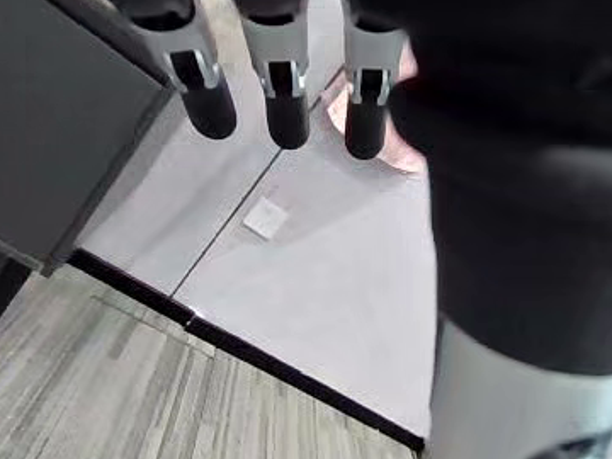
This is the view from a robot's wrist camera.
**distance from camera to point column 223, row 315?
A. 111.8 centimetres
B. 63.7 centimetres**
A. 111.8 centimetres

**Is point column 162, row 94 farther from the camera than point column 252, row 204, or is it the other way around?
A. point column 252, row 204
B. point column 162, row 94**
A. point column 252, row 204

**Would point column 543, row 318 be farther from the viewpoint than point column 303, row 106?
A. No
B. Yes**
A. No

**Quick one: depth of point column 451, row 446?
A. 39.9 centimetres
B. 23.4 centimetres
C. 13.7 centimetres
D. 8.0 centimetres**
D. 8.0 centimetres

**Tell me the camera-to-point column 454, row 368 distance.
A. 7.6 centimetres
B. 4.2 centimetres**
A. 7.6 centimetres

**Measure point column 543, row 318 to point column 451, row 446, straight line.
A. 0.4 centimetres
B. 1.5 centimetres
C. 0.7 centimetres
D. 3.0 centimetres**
D. 3.0 centimetres

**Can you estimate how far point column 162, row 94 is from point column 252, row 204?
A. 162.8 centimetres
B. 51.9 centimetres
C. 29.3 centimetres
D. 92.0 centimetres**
B. 51.9 centimetres

